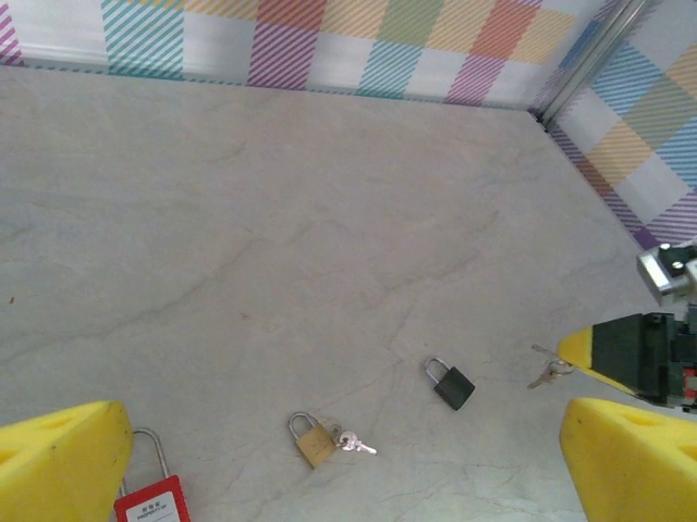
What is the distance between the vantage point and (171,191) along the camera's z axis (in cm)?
44.2

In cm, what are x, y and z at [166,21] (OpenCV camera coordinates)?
(-21.2, -29.1, 51.0)

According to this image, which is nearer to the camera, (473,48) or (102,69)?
(102,69)

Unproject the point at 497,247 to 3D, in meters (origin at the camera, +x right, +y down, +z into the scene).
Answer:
(0.199, -0.019, 0.550)

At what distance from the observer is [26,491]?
65 millimetres

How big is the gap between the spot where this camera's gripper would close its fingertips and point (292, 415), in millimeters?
268

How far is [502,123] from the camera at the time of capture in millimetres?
760

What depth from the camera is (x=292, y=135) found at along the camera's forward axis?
556mm

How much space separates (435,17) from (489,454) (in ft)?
1.920

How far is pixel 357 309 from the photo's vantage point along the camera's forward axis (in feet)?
1.399

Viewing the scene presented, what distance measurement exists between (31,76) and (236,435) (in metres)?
0.461

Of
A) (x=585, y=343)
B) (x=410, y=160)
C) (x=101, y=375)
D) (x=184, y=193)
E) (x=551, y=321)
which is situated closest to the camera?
(x=101, y=375)

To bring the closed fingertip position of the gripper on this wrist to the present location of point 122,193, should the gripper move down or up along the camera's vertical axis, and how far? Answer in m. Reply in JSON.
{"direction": "up", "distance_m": 0.104}

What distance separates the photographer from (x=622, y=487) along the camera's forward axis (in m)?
0.075

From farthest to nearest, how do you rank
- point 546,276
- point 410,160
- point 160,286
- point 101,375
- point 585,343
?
point 410,160
point 546,276
point 160,286
point 585,343
point 101,375

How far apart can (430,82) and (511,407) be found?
0.537 metres

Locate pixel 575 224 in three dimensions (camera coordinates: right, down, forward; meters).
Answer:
(0.350, -0.057, 0.639)

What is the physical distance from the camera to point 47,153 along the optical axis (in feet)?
1.384

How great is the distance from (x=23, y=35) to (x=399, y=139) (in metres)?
0.472

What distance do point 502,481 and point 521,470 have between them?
23 mm

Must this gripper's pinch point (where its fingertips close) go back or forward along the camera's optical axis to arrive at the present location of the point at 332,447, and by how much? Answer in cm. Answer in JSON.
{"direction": "forward", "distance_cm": 24.0}

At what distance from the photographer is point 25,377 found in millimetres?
303

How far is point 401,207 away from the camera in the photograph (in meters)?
0.538

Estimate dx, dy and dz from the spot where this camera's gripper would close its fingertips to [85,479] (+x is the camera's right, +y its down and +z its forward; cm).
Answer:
(-4.9, 0.5, -1.4)

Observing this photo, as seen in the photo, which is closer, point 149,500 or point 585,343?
point 149,500

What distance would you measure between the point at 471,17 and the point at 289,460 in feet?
2.148

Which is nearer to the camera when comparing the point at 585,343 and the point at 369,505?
the point at 369,505
